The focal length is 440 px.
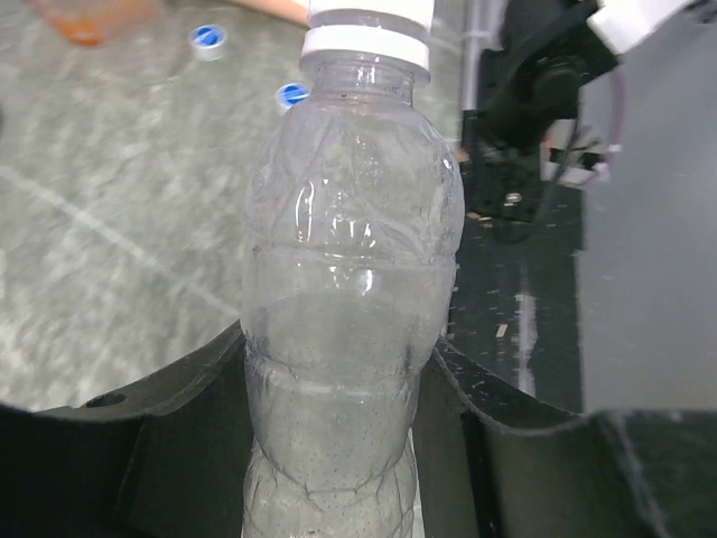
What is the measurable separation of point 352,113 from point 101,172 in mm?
353

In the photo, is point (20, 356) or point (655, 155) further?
point (655, 155)

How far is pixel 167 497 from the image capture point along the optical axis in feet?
0.218

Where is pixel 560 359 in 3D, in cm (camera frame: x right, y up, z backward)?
(17.0, -7.3, -36.4)

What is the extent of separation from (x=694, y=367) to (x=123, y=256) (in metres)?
0.491

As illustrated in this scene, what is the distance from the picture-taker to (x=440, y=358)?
0.103 metres

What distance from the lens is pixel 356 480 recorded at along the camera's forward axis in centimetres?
9.6

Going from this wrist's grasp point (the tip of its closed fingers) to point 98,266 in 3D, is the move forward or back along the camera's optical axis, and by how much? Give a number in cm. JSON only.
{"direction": "forward", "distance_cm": 19.2}

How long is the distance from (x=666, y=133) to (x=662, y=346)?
0.243 metres

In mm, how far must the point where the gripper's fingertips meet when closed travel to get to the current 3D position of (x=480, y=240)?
275

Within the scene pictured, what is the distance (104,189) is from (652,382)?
490 mm

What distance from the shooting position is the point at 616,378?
0.365m

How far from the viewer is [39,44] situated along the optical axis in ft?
1.324

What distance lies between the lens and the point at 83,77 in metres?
0.398

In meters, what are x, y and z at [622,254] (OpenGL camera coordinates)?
(0.249, 0.016, -0.408)

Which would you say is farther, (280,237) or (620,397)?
(620,397)

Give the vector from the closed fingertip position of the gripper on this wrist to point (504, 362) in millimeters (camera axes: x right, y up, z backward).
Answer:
(127, -57, -208)

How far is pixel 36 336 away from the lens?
0.318 meters

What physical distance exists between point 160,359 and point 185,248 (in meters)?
0.090

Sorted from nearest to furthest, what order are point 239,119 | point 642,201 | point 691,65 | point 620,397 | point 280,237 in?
point 280,237 → point 620,397 → point 239,119 → point 642,201 → point 691,65

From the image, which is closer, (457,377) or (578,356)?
(457,377)

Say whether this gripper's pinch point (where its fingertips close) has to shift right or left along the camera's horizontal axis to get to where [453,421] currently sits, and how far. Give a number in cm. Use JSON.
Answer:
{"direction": "right", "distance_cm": 2.1}

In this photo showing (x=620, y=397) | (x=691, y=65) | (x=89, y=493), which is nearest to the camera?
(x=89, y=493)

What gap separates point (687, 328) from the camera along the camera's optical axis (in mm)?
391

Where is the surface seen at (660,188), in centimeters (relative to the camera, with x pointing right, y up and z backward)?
(31.0, 8.5, -44.3)

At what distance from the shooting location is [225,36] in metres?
0.436

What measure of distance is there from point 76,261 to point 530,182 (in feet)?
1.303
